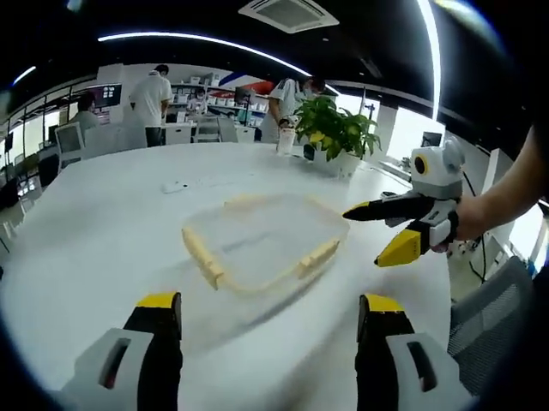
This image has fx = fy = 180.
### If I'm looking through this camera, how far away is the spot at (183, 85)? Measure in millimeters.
Roughly 3862 millimeters.

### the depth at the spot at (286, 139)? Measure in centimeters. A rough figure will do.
Roughly 92 centimeters.

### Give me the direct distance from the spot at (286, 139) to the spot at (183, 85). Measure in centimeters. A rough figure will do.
Roughly 516 centimeters.

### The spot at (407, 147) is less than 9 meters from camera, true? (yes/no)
Yes.

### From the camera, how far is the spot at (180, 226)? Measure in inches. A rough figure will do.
Roughly 10 inches.

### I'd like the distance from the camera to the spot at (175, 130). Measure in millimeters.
Roughly 2373 millimeters.

